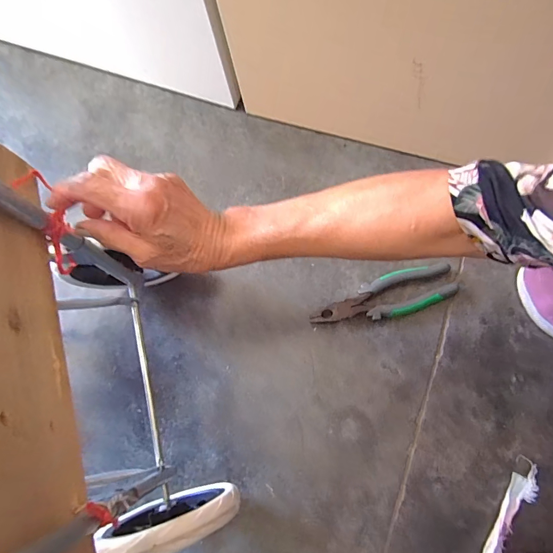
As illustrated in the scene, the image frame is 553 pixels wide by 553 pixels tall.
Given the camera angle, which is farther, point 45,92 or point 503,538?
point 45,92

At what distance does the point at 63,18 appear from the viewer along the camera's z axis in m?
0.595

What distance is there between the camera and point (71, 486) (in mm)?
268

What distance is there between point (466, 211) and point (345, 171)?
0.338 meters

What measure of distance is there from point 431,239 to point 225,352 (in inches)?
12.89

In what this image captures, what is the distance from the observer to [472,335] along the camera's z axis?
1.492ft

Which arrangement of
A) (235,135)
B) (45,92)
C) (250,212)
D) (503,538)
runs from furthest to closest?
1. (45,92)
2. (235,135)
3. (503,538)
4. (250,212)

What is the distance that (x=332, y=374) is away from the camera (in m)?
0.464

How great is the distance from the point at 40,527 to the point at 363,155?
0.561 meters

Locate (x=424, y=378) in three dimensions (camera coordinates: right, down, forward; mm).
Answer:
(205, 140, 446)

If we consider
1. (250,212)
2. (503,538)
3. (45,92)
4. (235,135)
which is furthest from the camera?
(45,92)

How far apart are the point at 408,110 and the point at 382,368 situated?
0.339 m

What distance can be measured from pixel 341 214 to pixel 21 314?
24.1 centimetres

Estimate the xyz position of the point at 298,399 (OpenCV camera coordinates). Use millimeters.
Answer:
(33, 168, 461)

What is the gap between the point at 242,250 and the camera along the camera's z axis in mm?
301

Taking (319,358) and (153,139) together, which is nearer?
(319,358)

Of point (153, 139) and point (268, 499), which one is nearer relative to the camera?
point (268, 499)

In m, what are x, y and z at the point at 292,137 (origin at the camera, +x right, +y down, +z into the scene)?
(0.032, -0.215, 0.591)

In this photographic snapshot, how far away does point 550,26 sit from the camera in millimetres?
334

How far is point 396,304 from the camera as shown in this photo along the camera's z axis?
0.476m

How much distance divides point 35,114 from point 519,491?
0.899 meters

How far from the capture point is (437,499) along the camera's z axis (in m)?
0.397

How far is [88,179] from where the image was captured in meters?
0.277
